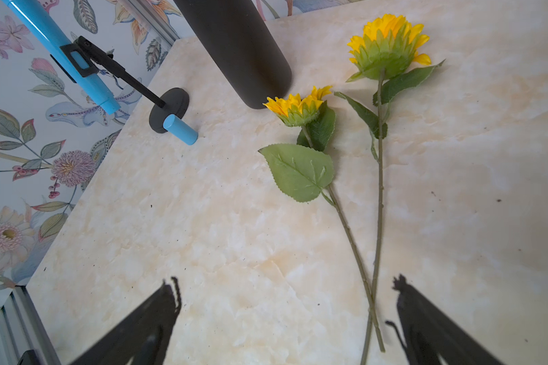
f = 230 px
From the wrist camera, does the thin green stem seen at (x=381, y=77) show up left or right of the gripper?

Right

how far sideways is the short blue cylinder seen at (x=174, y=125) from the tool tip
Report lengths in inches.

8.0 inches left

how far till the fingertips are even with the short blue cylinder seen at (x=174, y=125)
Report lengths in inches.

13.2 inches

tcp to the thin green stem seen at (x=381, y=77) along the approach axis, how far
Report lengths in inches.

9.6 inches

up or down, tool frame, gripper line to the thin green stem seen at (x=381, y=77), how far
Report lengths in inches.

2.4 inches up

